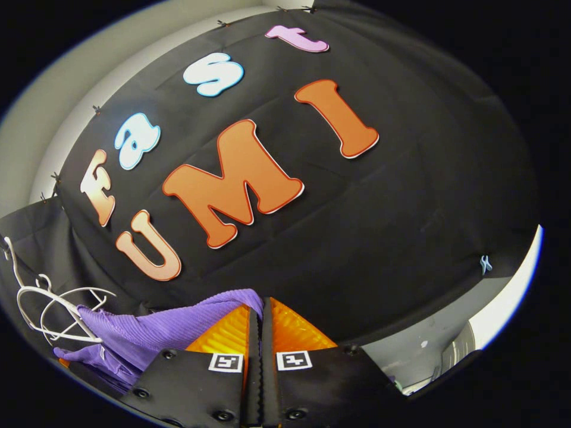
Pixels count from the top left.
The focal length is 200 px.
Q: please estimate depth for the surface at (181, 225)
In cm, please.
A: 55.9 centimetres
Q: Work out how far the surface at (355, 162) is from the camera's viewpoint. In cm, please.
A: 55.5 centimetres
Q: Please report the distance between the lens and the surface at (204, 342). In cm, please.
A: 7.3 centimetres
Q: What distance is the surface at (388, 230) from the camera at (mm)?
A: 604 millimetres
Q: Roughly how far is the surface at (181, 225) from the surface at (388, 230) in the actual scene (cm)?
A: 71.0 centimetres
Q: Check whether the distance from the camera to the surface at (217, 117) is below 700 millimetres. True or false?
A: true
